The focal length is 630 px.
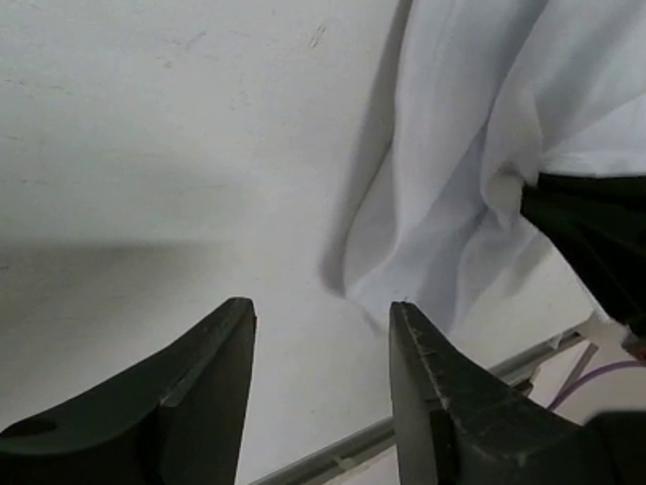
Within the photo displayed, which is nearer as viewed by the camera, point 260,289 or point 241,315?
point 241,315

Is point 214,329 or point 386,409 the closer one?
point 214,329

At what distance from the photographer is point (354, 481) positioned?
0.388 metres

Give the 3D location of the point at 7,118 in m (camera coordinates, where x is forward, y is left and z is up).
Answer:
(0.124, 0.062, 0.024)

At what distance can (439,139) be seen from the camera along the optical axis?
23.1 centimetres

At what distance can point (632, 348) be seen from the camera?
25.6cm

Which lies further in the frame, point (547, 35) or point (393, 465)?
point (393, 465)

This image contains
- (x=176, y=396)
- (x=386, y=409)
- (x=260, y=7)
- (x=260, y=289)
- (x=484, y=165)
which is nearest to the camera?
(x=176, y=396)

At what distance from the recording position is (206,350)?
10.9 cm

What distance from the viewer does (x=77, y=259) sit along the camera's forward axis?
15.5 cm

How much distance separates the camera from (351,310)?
0.277 m

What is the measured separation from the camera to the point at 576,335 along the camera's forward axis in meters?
0.799

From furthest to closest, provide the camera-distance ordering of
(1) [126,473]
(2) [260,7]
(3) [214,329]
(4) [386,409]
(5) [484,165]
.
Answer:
(4) [386,409] > (5) [484,165] > (2) [260,7] > (3) [214,329] > (1) [126,473]

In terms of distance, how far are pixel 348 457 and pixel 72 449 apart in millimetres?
331

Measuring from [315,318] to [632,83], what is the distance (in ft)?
0.523

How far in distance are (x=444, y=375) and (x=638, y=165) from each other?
0.220 meters

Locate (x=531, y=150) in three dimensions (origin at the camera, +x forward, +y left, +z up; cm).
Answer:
(24.6, -8.3, 3.6)

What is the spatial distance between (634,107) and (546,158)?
0.044 meters

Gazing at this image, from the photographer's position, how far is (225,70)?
158mm

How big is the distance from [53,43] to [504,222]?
22.1 centimetres

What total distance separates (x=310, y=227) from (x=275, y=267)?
0.061ft

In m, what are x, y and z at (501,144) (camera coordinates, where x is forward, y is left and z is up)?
(0.241, -0.069, 0.038)

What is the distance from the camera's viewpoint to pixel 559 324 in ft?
2.084
